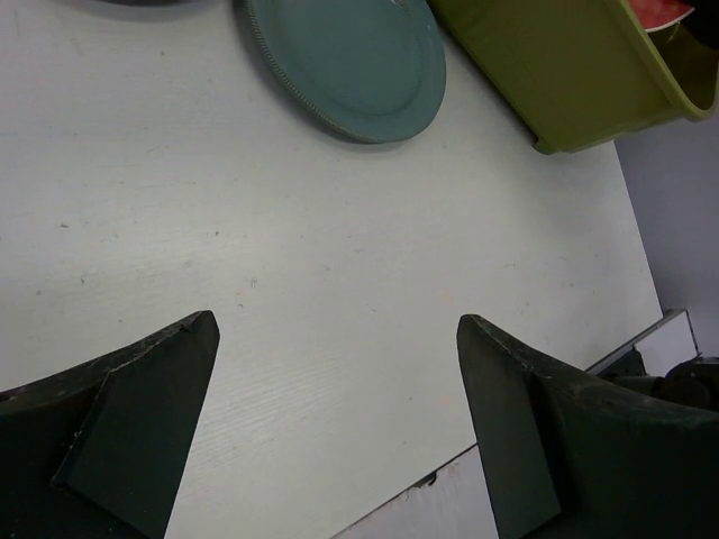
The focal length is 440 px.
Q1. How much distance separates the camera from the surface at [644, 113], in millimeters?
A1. 448 millimeters

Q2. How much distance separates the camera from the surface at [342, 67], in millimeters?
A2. 398 millimeters

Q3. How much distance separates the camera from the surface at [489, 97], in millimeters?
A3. 524 millimeters

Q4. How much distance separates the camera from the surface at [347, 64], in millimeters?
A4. 402 millimeters

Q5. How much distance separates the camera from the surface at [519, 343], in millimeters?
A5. 112 millimeters

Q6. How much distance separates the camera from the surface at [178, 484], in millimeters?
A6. 120 millimeters

